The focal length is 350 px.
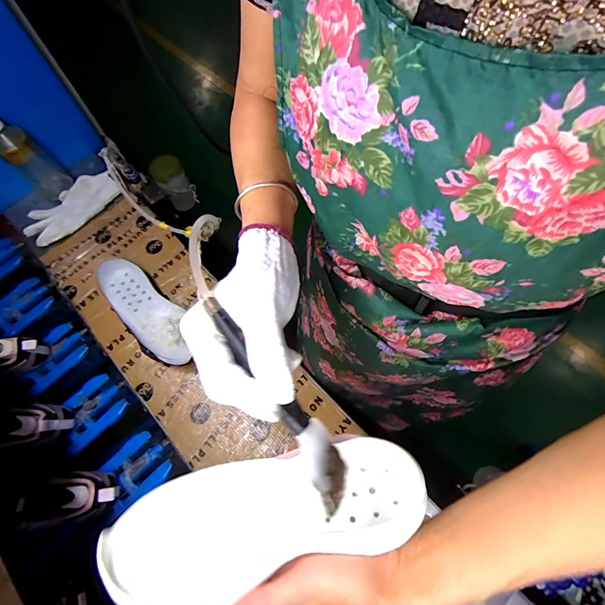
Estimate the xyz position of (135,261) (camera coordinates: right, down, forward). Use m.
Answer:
(-0.320, -0.079, 0.672)

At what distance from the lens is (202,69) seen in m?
1.513

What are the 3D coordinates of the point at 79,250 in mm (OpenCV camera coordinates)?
(-440, -103, 690)

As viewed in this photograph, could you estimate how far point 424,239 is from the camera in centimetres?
20.9

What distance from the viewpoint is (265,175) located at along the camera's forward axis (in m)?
0.329

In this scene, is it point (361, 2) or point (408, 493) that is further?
point (408, 493)

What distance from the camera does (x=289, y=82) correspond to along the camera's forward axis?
0.722 ft

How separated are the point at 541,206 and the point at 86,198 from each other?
0.808 m

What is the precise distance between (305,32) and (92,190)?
2.298ft

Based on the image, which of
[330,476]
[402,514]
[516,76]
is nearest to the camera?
[516,76]

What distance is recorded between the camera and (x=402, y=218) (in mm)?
210

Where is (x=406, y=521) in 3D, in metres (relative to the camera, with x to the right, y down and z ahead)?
(0.074, 0.156, 0.249)

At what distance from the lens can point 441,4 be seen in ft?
0.475

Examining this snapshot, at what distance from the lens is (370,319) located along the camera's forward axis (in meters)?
0.343

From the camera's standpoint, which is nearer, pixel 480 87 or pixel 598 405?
pixel 480 87

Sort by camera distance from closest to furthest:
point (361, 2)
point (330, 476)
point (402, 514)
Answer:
1. point (361, 2)
2. point (330, 476)
3. point (402, 514)

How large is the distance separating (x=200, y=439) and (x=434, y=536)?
1.298 feet

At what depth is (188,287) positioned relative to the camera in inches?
25.99

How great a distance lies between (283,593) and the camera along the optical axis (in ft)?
0.732

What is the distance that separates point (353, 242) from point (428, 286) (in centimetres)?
6.9

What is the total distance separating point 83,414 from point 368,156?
2.087 ft

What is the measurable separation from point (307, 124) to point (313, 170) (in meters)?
0.030
